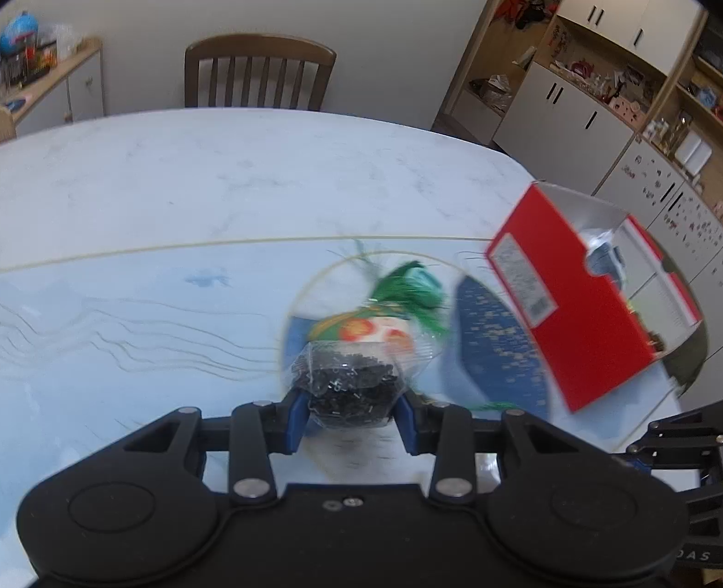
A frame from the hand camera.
- Who's farther from the camera here, the point at (197, 42) or the point at (269, 54)?
= point at (269, 54)
- Estimate, in the real 3D scene, the distance from the point at (269, 54) to the point at (385, 160). Measure in inches. Leave out the unit.
= 27.8
- Which has the larger depth value, the point at (172, 314) or the point at (385, 160)?
= point at (385, 160)
- From the camera, how far is the point at (93, 427)? Measure in inches. Leave out the unit.
= 6.3
- What distance is the point at (82, 230) from the camera at? Measure in inches. Leave out the unit.
= 9.7
- What's the camera's distance to the point at (479, 548)? Measure in inches. Leave out the unit.
= 1.7
- Please estimate how far the point at (479, 548) lies from the point at (172, 314). Measure in inches. Leave out the unit.
= 9.8
